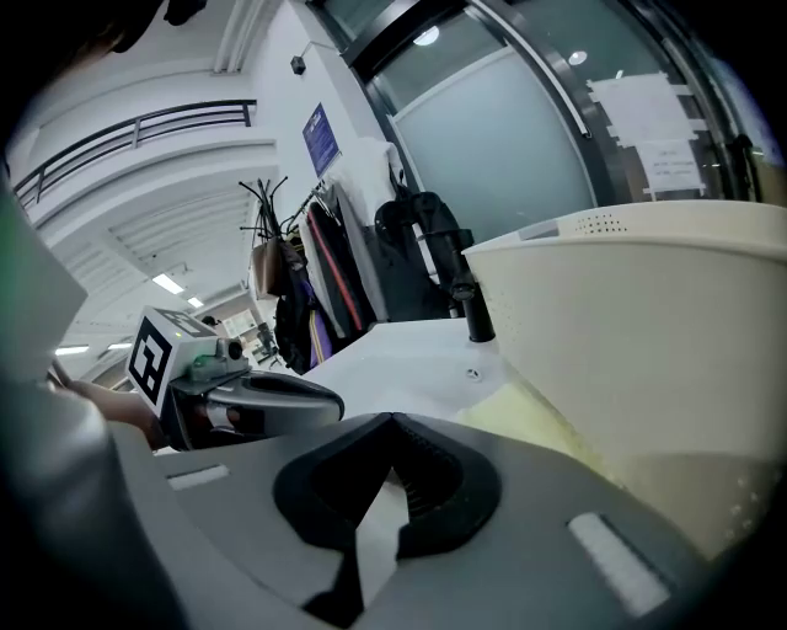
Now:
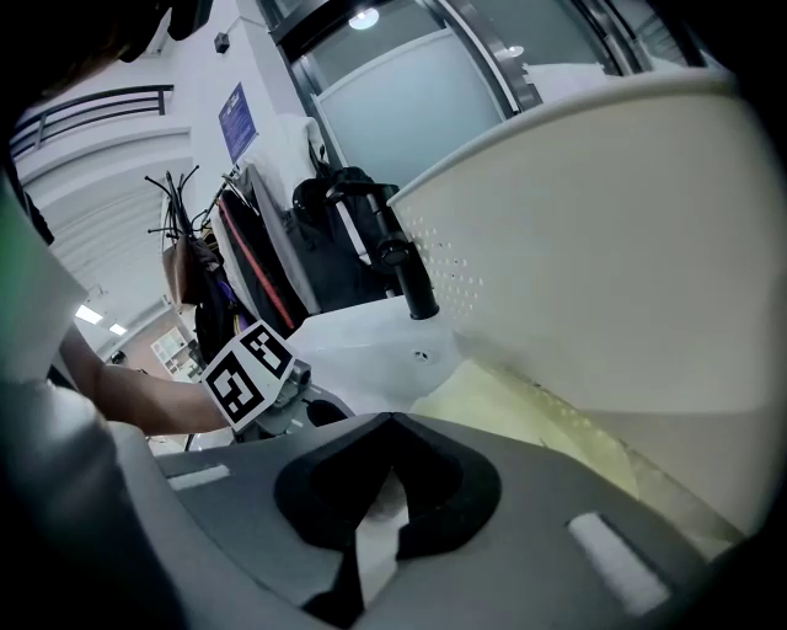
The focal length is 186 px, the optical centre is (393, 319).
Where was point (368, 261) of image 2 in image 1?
[437, 281]
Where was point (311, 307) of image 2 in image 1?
[380, 313]
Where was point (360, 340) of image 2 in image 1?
[423, 351]
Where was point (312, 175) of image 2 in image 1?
[392, 197]
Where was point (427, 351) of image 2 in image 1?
[478, 370]
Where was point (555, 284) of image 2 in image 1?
[564, 339]
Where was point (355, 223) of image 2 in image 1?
[431, 250]
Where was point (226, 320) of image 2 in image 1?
[304, 314]
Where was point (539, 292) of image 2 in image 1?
[556, 342]
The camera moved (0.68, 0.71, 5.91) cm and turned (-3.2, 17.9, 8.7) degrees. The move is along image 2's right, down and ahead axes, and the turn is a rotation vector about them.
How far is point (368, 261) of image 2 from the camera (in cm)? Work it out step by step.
Match in image 1: (437, 281)
Lens distortion: small
With the camera's turn undone = (437, 281) rotated by (3.2, -17.9, -8.7) degrees = (371, 269)
Shift in y = 269 - 261 = 8 px, too small to triangulate
Estimated depth ~ 50.6 cm
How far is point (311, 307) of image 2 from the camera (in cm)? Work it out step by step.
Match in image 1: (380, 313)
Lens distortion: small
With the camera's turn undone = (380, 313) rotated by (3.2, -17.9, -8.7) degrees = (317, 309)
Shift in x = 317 - 311 = 6 px, too small to triangulate
Estimated depth ~ 64.6 cm
